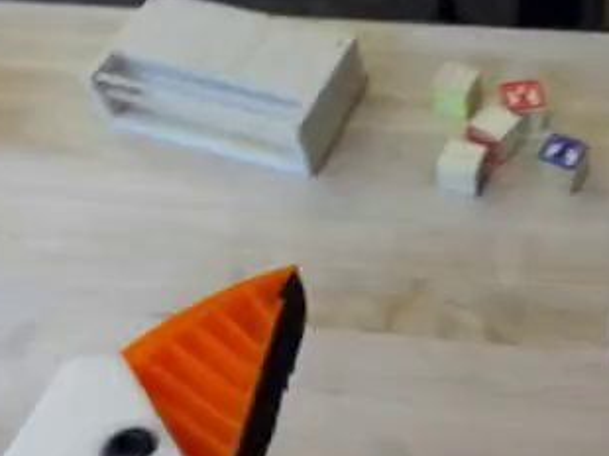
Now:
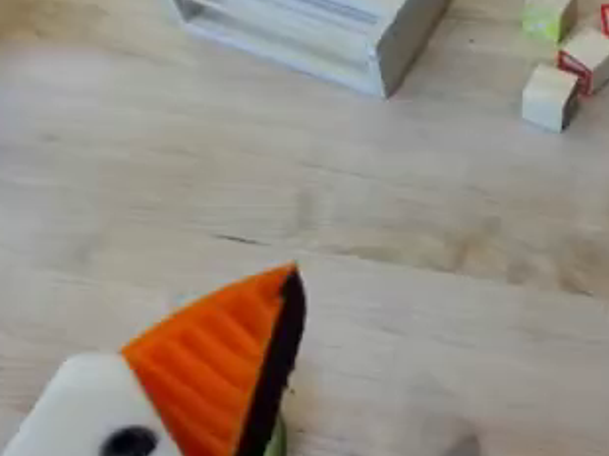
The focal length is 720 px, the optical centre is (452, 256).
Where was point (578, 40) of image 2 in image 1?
[484, 115]
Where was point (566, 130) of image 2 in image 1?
[480, 195]
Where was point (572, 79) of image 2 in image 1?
[481, 150]
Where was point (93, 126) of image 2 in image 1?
[24, 220]
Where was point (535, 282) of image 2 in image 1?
[463, 336]
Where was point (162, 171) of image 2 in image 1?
[95, 259]
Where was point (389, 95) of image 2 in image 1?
[314, 174]
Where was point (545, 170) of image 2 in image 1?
[464, 232]
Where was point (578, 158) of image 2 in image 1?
[493, 219]
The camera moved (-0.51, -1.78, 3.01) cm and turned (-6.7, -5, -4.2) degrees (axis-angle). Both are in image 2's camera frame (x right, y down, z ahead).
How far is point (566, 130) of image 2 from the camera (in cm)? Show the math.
Same point in image 1: (480, 195)
Lens distortion: small
With the camera's turn undone = (480, 195) rotated by (6.7, 5, 4.2) degrees = (552, 113)
Parallax in y = 113 − 130 = -17 px
Pixels from centre = 113 − 256 = -143 px
Depth = (focal length × move down − pixels from centre × move ahead) / parallax = (720 × (-1.78) − (-143) × 3.01) / (-17) = (-1281.6 − (-430.43)) / (-17) = -851.17 / (-17) = 50.1 cm
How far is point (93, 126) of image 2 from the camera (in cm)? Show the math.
Same point in image 1: (24, 220)
Lens distortion: small
With the camera's turn undone = (24, 220) rotated by (6.7, 5, 4.2) degrees = (106, 110)
Parallax in y = 110 − 126 = -16 px
Pixels from centre = 110 − 256 = -146 px
Depth = (focal length × move down − pixels from centre × move ahead) / parallax = (720 × (-1.78) − (-146) × 3.01) / (-16) = (-1281.6 − (-439.46)) / (-16) = -842.14 / (-16) = 52.6 cm
